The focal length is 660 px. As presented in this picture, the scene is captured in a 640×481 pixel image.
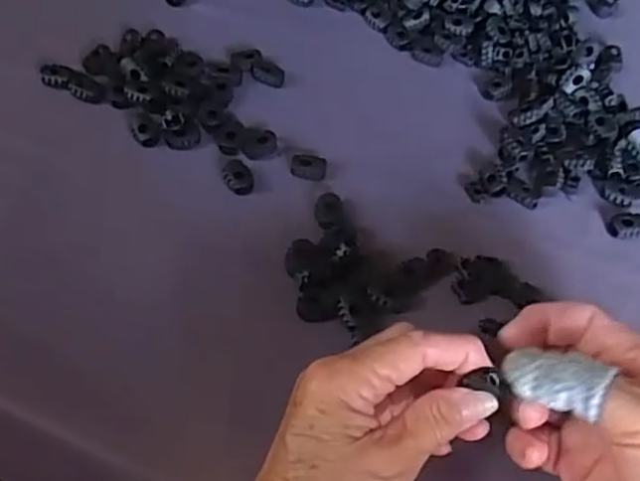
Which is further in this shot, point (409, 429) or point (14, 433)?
point (14, 433)

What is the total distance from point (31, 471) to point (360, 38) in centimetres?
36.1

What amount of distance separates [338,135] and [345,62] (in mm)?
68

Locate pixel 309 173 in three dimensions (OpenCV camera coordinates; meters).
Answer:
(-0.007, -0.043, 0.421)

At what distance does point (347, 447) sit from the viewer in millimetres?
262

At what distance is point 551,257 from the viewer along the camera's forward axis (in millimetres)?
390

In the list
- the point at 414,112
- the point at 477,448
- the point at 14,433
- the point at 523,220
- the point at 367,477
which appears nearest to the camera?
the point at 367,477

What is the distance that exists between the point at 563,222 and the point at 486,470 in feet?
0.561

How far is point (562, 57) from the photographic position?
1.536 ft

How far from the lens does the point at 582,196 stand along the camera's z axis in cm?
42.9

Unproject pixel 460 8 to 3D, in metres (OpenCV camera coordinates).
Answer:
(0.105, -0.173, 0.497)

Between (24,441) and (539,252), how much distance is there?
312 mm

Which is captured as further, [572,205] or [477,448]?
[572,205]

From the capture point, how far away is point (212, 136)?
0.433 metres

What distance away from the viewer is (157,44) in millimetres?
465

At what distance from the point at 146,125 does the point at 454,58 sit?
8.98 inches

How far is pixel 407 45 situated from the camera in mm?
493

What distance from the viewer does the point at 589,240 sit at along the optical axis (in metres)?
0.402

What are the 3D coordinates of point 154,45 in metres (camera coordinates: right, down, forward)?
(-0.115, -0.136, 0.462)

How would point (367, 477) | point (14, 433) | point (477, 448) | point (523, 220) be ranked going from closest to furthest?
point (367, 477) < point (477, 448) < point (14, 433) < point (523, 220)

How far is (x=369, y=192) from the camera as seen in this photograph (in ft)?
1.380

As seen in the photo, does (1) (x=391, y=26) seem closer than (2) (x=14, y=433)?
No
